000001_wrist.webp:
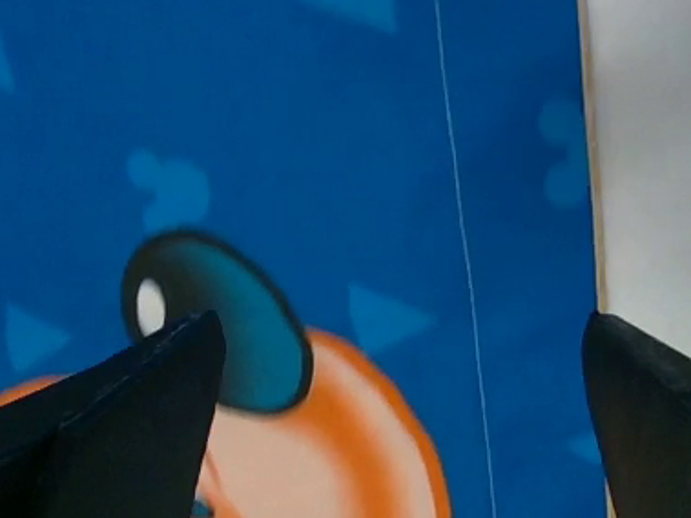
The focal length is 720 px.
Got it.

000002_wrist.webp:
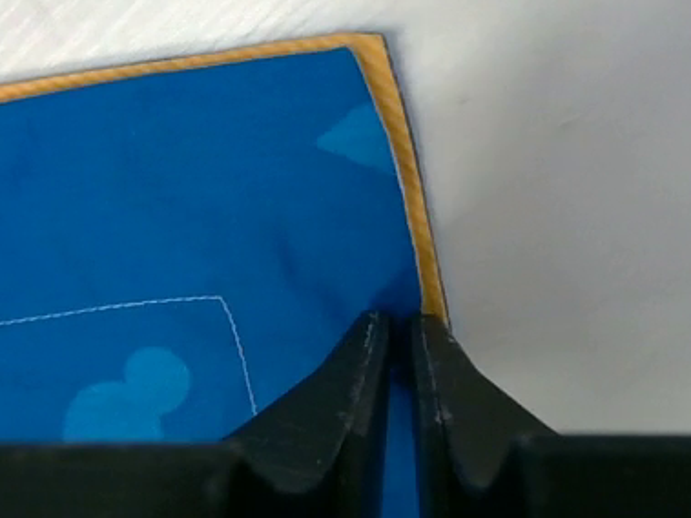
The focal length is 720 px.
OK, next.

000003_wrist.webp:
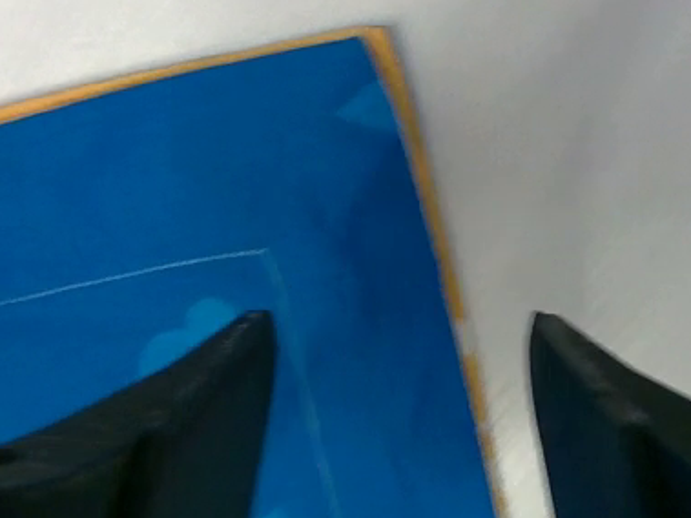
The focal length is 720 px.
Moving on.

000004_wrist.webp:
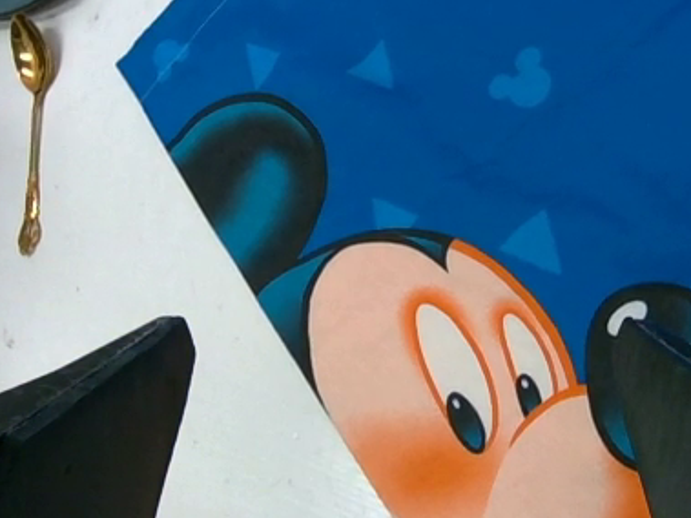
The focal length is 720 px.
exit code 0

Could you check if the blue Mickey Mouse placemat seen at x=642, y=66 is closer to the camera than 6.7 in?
no
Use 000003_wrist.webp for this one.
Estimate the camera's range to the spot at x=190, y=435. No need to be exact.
4 in
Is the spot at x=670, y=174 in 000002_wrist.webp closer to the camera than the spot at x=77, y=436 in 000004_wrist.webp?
no
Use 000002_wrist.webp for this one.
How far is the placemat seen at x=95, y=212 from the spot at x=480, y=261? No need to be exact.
3 in
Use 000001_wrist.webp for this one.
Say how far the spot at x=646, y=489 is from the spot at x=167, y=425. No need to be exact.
3 in
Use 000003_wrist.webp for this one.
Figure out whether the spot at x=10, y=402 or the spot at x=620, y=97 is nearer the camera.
the spot at x=620, y=97
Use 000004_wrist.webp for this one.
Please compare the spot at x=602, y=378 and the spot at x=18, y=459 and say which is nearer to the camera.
the spot at x=18, y=459
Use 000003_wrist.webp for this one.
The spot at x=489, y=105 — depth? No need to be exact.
7 in
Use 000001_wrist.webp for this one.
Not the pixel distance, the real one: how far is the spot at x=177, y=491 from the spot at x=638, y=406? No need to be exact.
3 in
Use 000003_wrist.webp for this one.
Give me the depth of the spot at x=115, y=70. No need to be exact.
7 in
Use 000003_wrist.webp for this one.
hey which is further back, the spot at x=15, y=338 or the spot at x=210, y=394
the spot at x=15, y=338
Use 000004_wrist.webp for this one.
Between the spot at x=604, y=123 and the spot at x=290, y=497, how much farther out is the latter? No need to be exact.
3 in
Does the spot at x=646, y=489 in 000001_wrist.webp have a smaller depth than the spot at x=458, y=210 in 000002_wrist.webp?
yes
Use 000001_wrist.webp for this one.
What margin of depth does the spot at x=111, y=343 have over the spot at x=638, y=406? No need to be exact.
7 in
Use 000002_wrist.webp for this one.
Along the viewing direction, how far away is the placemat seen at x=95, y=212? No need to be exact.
6 in
